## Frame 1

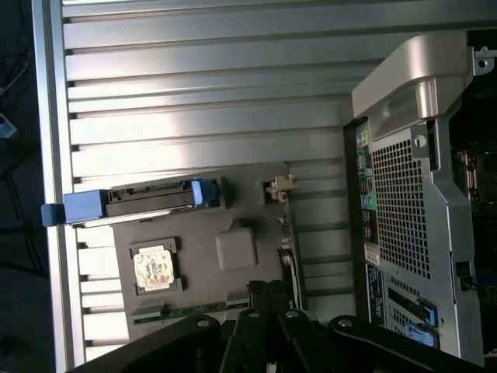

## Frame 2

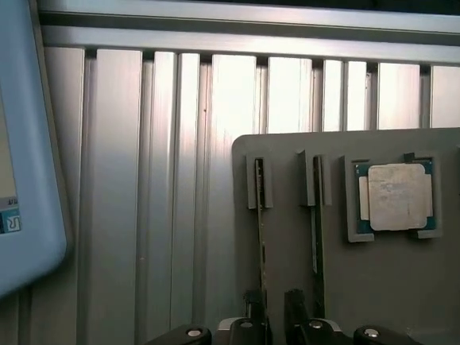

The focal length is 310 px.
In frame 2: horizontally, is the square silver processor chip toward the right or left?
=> right
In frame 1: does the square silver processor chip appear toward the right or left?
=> left
